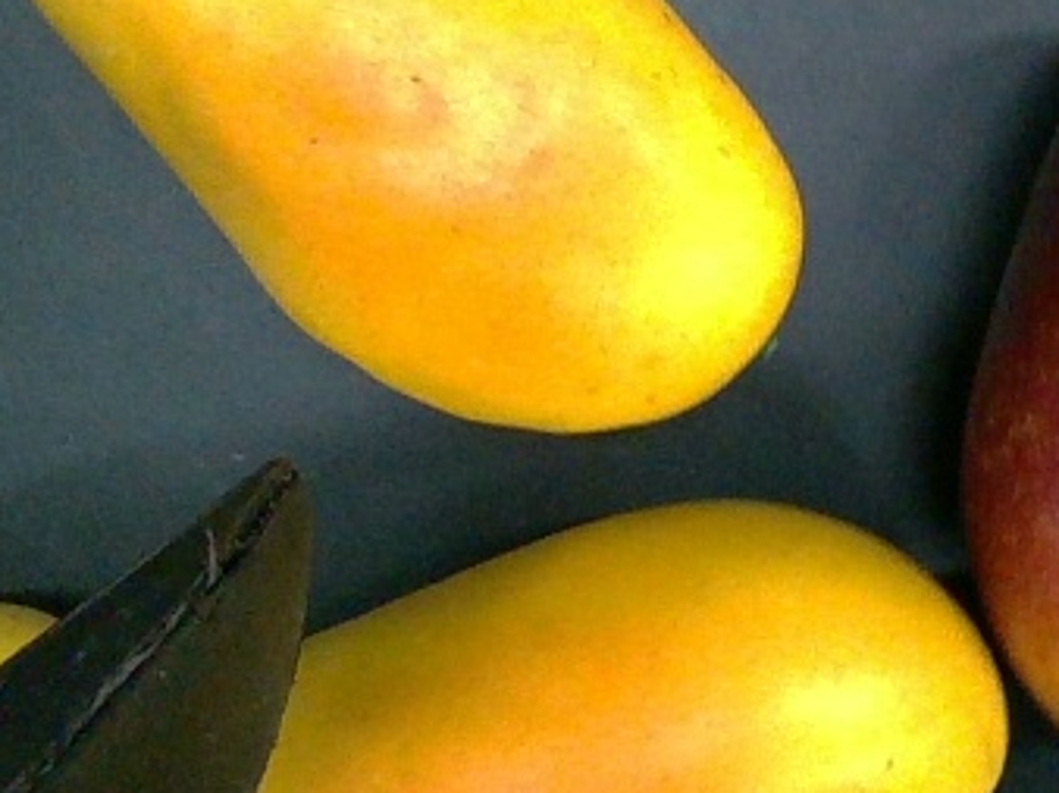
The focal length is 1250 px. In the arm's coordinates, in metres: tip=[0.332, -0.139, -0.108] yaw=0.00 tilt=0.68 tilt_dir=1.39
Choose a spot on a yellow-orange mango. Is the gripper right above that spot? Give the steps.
Yellow-orange mango: at (625, 719)
Where the gripper would land: (669, 460)
Gap right in the picture: about -0.010 m
Gap up in the picture: about -0.029 m
Picture right, in the arm's axes = (cos(yaw), sin(yaw)) = (cos(0.00), sin(0.00)) = (1.000, 0.000)
Picture up, in the arm's axes = (-sin(yaw), cos(yaw)) = (0.000, 1.000)
Move = gap right * picture right + gap up * picture up = -0.010 * (1.000, 0.000) + (-0.029) * (0.000, 1.000) = (-0.010, -0.029) m
New position = tip + move = (0.332, -0.139) + (-0.010, -0.029) = (0.322, -0.168) m
Length of the move = sqrt((-0.010)^2 + (-0.029)^2) = 0.031 m
Lined up (within 0.02 m)? 0.031 >= 0.02, so no
